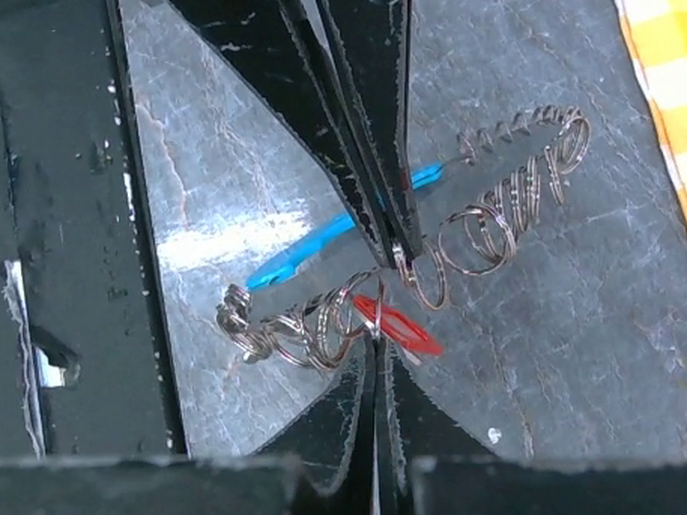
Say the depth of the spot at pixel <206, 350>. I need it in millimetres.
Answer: 299 millimetres
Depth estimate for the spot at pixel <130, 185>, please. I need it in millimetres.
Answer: 318 millimetres
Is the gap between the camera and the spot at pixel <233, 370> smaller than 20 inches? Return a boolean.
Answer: True
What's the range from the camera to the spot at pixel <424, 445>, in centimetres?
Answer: 8.4 centimetres
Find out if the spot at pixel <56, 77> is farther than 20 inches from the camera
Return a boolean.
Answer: False
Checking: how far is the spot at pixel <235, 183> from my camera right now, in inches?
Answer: 12.4 inches
